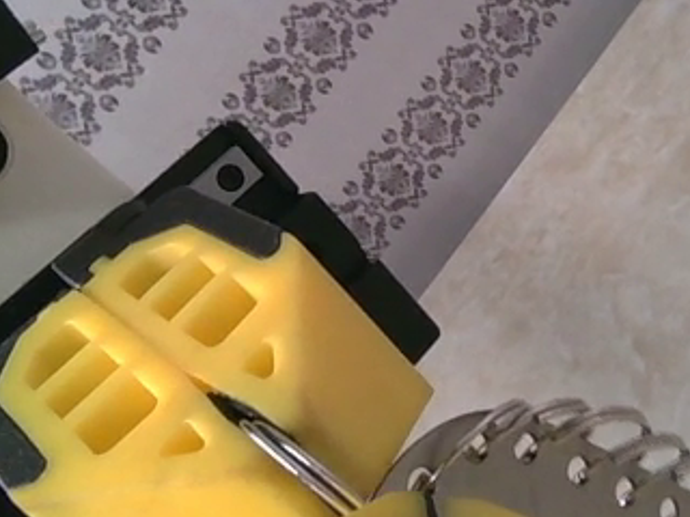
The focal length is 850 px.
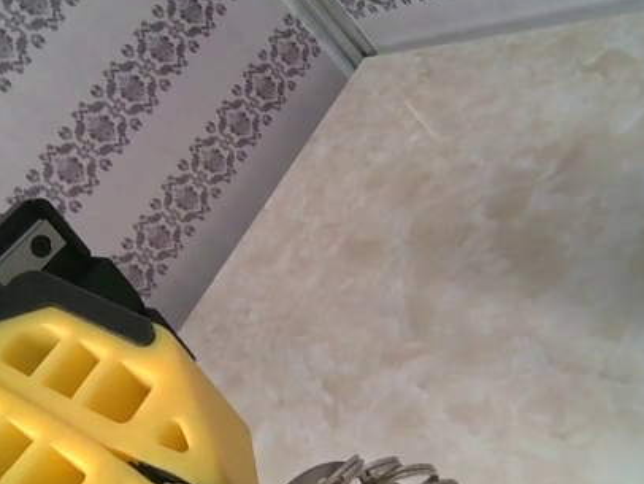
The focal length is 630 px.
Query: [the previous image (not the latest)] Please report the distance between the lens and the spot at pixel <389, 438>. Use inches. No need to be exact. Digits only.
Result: 4
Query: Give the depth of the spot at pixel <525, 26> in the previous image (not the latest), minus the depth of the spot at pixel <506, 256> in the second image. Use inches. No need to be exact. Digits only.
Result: 12
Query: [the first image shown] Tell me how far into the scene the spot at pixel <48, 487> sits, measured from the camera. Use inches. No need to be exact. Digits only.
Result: 4
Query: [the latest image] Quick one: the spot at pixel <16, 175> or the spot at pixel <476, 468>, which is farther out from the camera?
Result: spot at pixel <16, 175>
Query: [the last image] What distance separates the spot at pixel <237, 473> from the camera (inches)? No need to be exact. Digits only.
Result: 4
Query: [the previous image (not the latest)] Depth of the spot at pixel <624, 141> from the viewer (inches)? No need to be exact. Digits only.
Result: 25
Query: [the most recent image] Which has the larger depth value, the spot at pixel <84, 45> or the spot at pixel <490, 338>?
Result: spot at pixel <84, 45>
